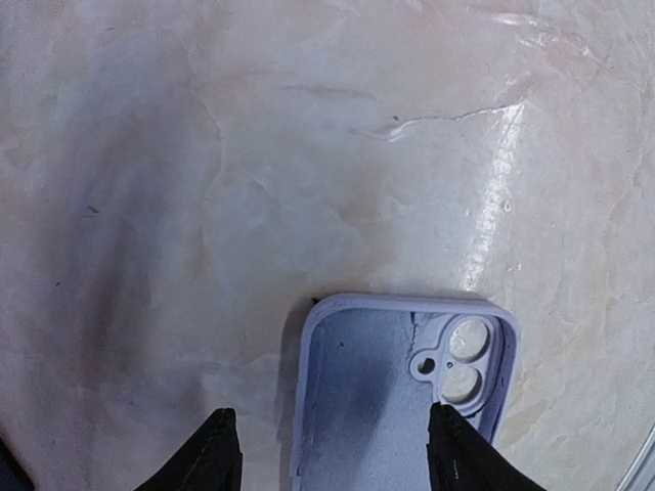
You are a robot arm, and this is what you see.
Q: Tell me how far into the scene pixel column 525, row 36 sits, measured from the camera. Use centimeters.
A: 10.9 centimeters.
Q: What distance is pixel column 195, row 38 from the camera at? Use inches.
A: 4.3 inches.
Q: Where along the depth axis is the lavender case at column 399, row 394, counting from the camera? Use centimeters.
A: 12.0 centimeters.
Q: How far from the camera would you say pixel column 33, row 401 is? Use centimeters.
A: 12.5 centimeters.
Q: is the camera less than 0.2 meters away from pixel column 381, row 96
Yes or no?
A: Yes.
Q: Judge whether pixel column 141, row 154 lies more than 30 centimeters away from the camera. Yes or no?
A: No.
